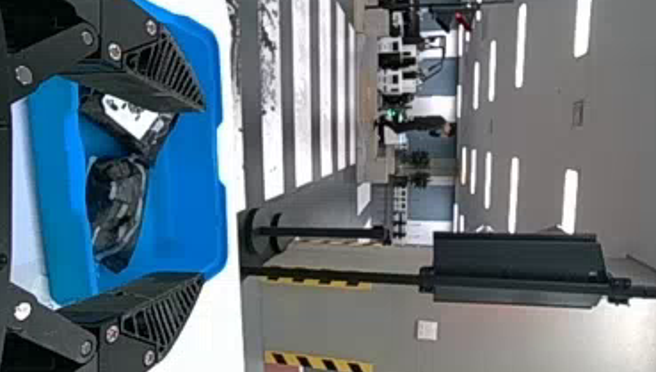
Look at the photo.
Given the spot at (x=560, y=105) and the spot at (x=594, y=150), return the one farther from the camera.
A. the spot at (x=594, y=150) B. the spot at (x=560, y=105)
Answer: B
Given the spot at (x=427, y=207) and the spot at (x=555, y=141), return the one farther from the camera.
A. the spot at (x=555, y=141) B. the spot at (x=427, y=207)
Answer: B
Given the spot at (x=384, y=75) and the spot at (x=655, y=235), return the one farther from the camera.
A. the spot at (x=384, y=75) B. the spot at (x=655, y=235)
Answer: A
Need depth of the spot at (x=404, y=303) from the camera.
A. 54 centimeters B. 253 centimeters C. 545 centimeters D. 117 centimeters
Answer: B
